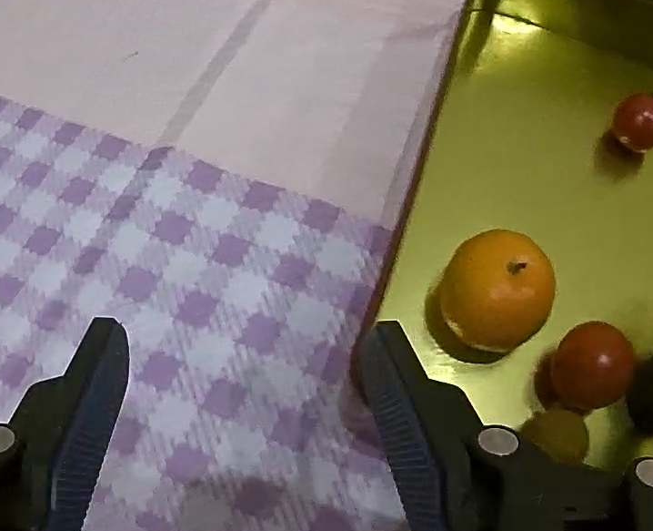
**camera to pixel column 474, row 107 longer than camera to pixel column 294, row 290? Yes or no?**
yes

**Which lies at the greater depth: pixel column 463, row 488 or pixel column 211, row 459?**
pixel column 211, row 459

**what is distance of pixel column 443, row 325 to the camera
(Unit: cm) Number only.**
20.3

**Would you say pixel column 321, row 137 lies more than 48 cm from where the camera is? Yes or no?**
no

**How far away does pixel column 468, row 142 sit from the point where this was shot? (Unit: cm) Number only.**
24.0

